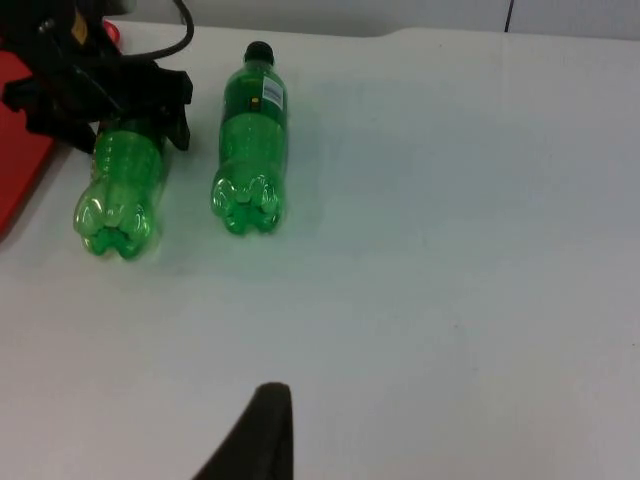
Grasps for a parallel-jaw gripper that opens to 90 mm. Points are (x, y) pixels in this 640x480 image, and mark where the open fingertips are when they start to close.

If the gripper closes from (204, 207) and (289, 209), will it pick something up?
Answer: No

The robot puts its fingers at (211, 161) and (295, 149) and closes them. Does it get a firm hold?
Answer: Yes

